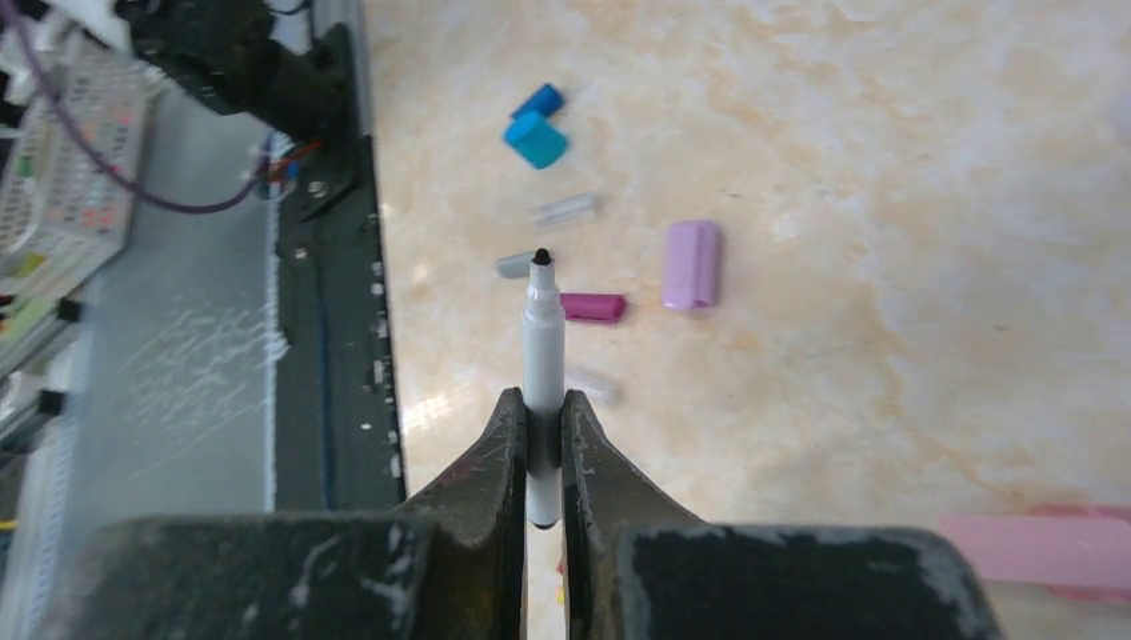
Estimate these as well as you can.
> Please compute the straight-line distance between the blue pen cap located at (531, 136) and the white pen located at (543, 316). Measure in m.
About 0.232 metres.
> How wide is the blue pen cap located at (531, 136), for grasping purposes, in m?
About 0.033 metres.
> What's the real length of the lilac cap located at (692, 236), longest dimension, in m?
About 0.041 metres.
